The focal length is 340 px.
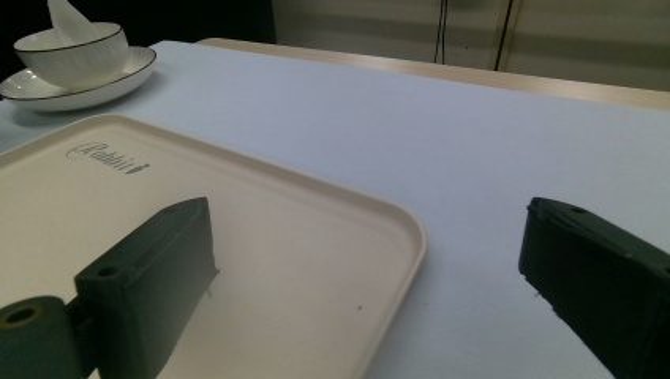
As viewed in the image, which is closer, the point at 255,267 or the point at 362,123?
the point at 255,267

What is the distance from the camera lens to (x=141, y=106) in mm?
407

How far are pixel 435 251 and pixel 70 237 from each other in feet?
0.82

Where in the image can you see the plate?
[117,75]

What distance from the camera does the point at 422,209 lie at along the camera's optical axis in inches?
9.32

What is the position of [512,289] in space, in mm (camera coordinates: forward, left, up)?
(184, -96, -54)

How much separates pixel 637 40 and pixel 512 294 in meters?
1.35

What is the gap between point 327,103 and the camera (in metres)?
0.37

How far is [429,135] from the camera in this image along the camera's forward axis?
308mm

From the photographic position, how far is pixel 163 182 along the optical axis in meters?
0.28

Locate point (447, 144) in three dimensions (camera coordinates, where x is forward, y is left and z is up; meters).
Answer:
(0.294, -0.097, 0.038)

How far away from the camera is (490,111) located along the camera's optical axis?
0.33 meters

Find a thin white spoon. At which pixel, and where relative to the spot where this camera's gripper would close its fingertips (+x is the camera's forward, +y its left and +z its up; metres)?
(67, 18), offset (0.321, 0.348, 0.224)

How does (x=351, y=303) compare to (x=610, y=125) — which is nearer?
(x=351, y=303)

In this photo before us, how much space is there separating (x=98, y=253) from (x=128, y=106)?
249 millimetres

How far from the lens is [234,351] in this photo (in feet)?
0.55

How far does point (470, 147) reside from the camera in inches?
11.32

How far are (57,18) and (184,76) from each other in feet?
0.52

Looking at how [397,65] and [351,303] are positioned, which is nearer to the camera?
[351,303]

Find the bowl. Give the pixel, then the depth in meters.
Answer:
(76,51), 0.377 meters
